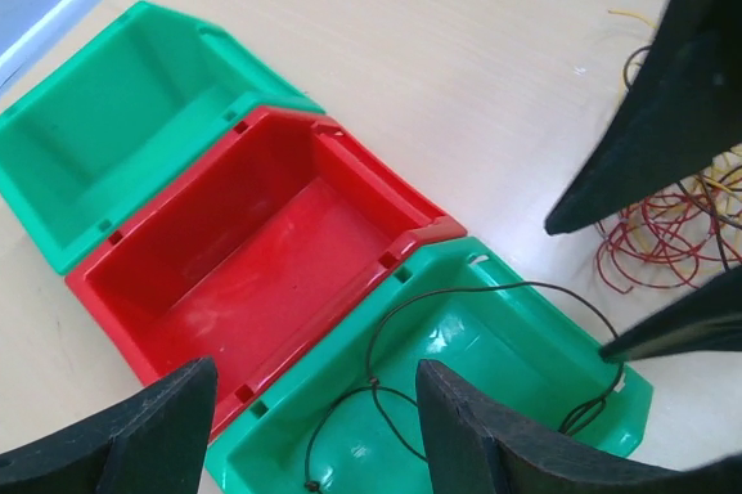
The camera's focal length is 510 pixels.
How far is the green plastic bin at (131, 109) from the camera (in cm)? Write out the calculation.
Real span ~ 17.7 cm
Opposite edges: (14, 212), (242, 47)
Apparent span = sqrt((242 - 14)**2 + (212 - 47)**2) = 281 px
Distance from the camera = focal length * real span / apparent span = 510 * 17.7 / 281 = 32.1 cm
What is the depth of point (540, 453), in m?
0.08
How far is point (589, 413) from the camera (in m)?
0.25
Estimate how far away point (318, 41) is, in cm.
38.3
